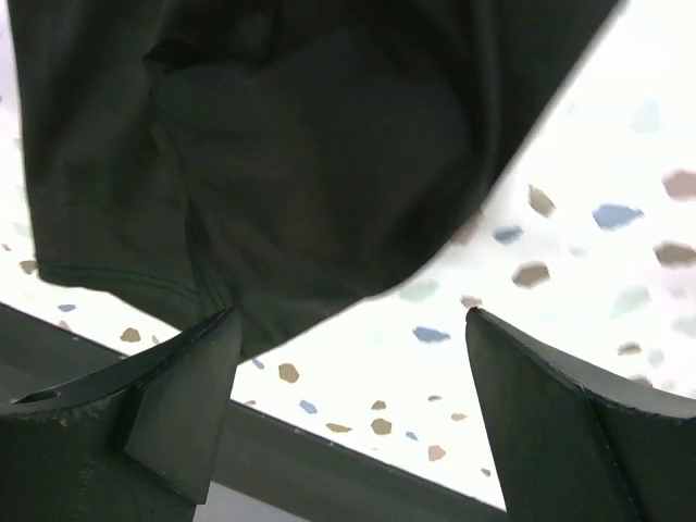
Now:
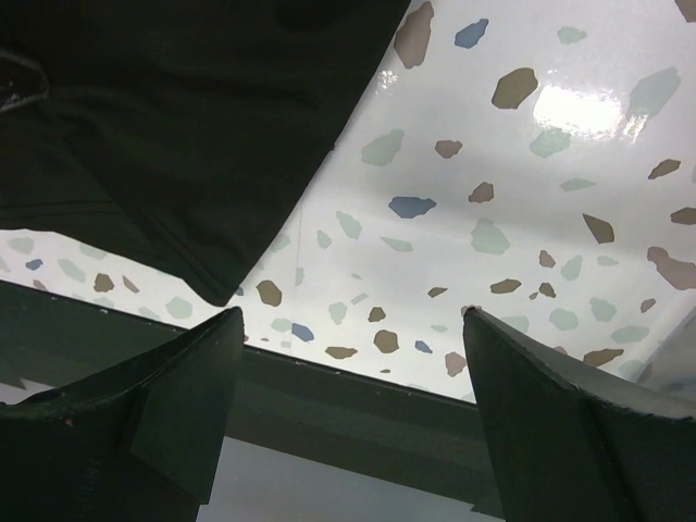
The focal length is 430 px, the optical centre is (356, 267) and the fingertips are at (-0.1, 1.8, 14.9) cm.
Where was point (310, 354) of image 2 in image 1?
[310, 425]
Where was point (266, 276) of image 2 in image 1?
[289, 360]
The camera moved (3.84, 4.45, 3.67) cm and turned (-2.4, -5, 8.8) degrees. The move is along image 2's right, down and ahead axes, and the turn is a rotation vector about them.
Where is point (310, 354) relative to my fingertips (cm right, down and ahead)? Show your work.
In image 1: (310, 425)
Lens distortion: small
With the camera's turn undone = (310, 425) rotated by (2.4, 5, -8.8) degrees = (371, 407)
Disparity in x = 371 - 310 = 61 px
Pixels from centre = 371 - 356 = 15 px
Depth = (focal length × move right - pixels from centre × move ahead) / disparity = (430 × 3.84 - 15 × 3.67) / 61 = (1651.2 - 55.05) / 61 = 1596.15 / 61 = 26.2 cm
Right of the camera = (x - centre x) × depth / focal length = (310 - 356) × 26.2 / 430 = -2.8 cm
Down from the camera = (y - centre y) × depth / focal length = (354 - 267) × 26.2 / 430 = 5.3 cm
From the fingertips = (right, down, depth) - fingertips = (-2.8, 5.3, 26.2) - (-0.1, 1.8, 14.9) = (-2.7, 3.5, 11.3) cm
Is that point where the fingertips would close? no
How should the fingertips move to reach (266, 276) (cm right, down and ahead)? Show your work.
In image 1: (289, 360)
Lens distortion: small
With the camera's turn undone = (289, 360) rotated by (2.4, 5, -8.8) degrees = (341, 347)
Disparity in x = 341 - 266 = 75 px
Pixels from centre = 341 - 356 = -15 px
Depth = (focal length × move right - pixels from centre × move ahead) / disparity = (430 × 3.84 - (-15) × 3.67) / 75 = (1651.2 - (-55.05)) / 75 = 1706.25 / 75 = 22.8 cm
Right of the camera = (x - centre x) × depth / focal length = (266 - 356) × 22.8 / 430 = -4.8 cm
Down from the camera = (y - centre y) × depth / focal length = (276 - 267) × 22.8 / 430 = 0.5 cm
From the fingertips = (right, down, depth) - fingertips = (-4.8, 0.5, 22.8) - (-0.1, 1.8, 14.9) = (-4.7, -1.3, 7.9) cm
Is that point where the fingertips would close? no
